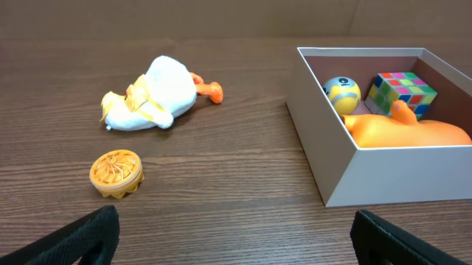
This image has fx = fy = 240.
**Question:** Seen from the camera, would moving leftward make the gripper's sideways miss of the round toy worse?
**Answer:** no

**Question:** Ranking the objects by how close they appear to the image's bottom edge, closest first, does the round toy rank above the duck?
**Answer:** yes

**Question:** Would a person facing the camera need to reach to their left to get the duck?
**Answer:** no

